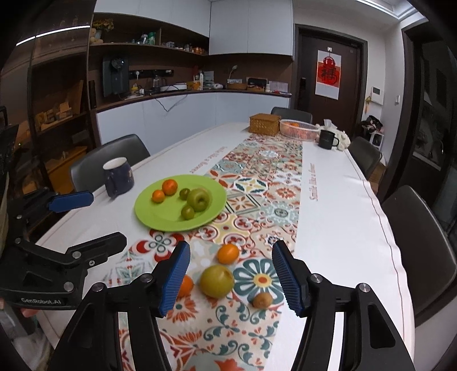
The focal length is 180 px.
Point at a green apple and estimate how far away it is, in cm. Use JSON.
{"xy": [198, 199], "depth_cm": 36.0}
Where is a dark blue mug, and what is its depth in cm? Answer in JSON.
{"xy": [118, 177], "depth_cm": 40.9}
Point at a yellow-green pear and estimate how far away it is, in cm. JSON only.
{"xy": [216, 281], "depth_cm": 21.0}
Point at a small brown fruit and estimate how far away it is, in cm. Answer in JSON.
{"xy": [262, 300], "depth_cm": 20.4}
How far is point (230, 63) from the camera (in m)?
1.852
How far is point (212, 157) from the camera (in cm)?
65.2
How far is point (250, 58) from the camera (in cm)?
174.0
